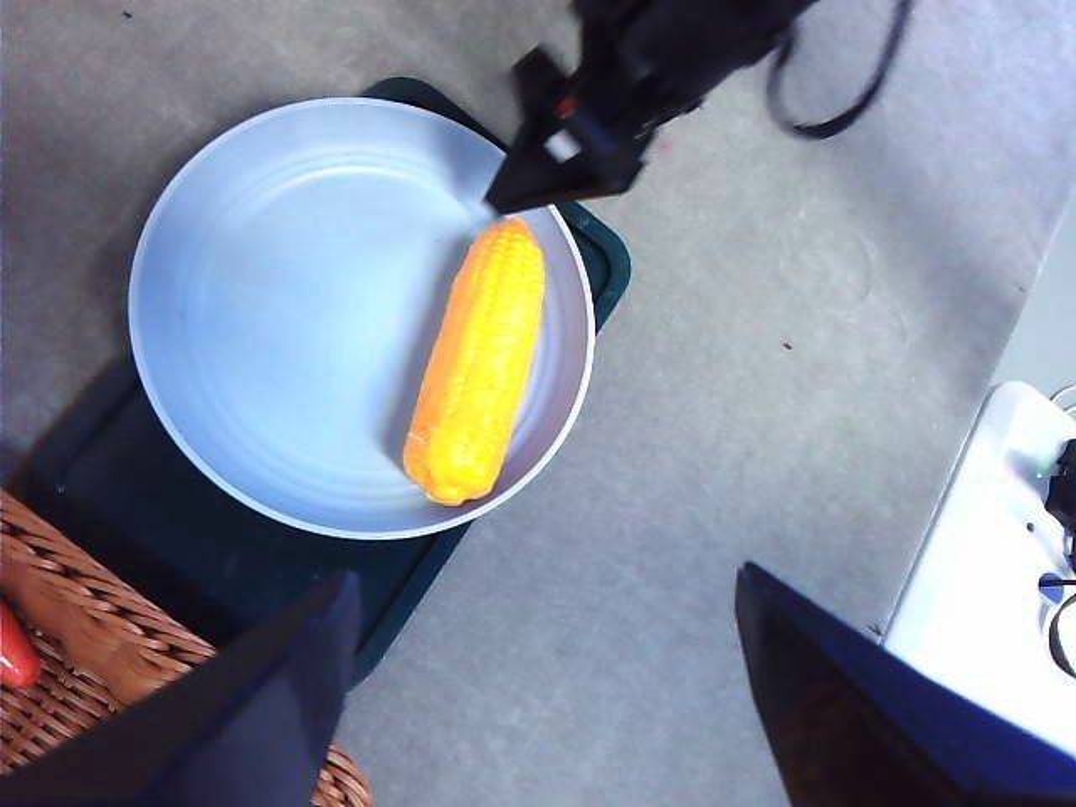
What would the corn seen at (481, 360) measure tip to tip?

I'd say 13.9 centimeters.

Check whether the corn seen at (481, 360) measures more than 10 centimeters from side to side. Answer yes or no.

no

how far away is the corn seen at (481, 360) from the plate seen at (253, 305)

I get 11.0 centimeters.

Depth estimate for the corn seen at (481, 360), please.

Roughly 33.5 centimeters.

